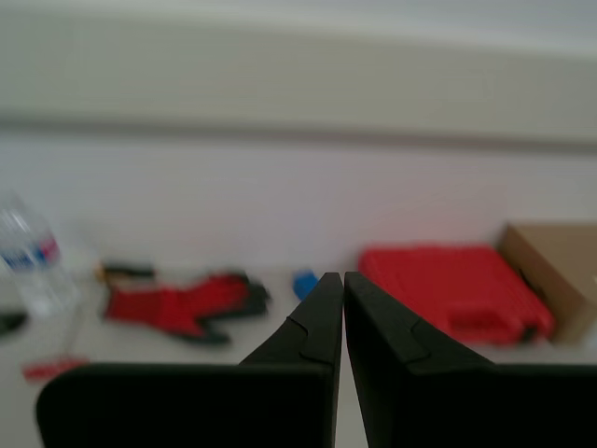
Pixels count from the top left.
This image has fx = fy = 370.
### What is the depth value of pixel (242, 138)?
Roughly 0.447 m.

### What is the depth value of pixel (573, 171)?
Roughly 0.553 m.

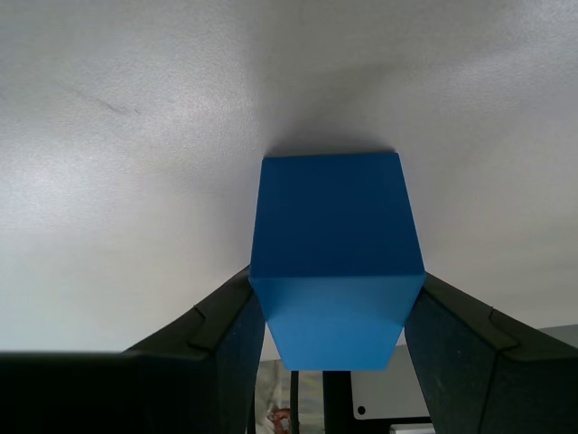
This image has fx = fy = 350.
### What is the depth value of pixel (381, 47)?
Roughly 0.072 m.

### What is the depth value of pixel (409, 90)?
Roughly 0.081 m.

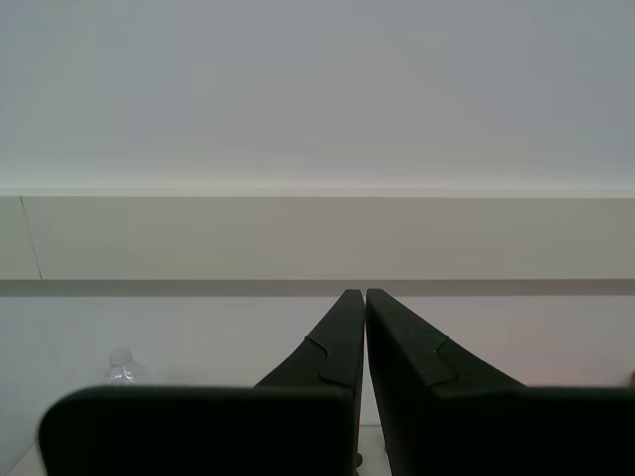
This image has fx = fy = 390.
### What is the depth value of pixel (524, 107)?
Roughly 0.395 m.

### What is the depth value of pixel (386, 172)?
Roughly 0.410 m.

